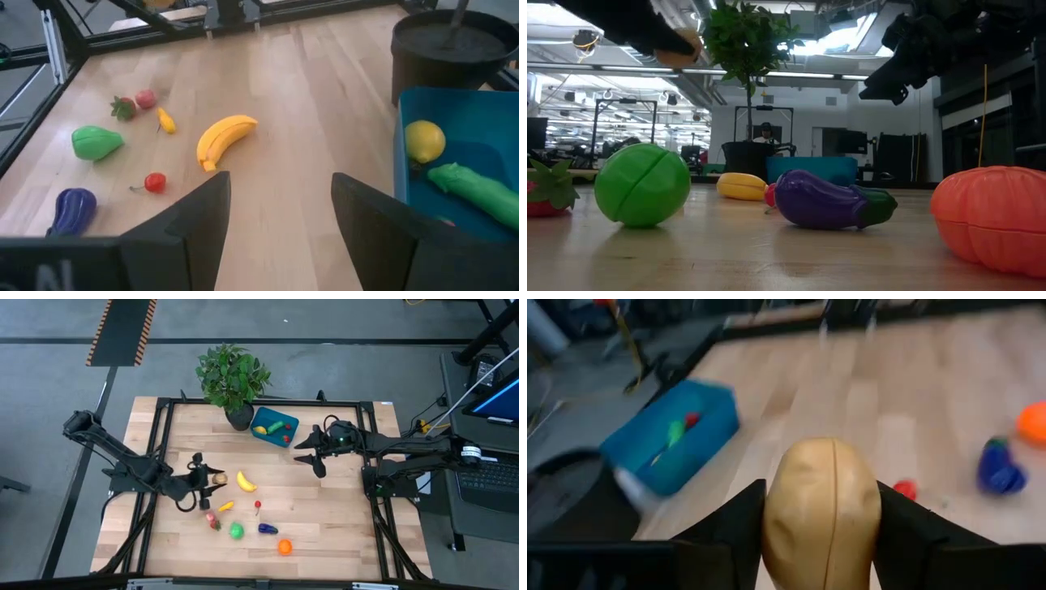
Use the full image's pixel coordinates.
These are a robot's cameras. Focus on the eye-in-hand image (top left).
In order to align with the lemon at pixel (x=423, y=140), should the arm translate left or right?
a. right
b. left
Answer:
a
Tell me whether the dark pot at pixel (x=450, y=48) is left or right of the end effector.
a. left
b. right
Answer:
b
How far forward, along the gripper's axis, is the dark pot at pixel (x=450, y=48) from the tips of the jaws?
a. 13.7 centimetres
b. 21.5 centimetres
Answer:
b
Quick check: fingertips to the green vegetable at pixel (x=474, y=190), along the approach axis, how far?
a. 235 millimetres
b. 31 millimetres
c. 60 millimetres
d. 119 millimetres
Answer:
d
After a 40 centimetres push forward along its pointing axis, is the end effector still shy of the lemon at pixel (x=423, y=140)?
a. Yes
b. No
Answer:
b
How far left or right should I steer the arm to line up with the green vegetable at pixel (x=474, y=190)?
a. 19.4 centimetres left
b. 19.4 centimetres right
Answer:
b
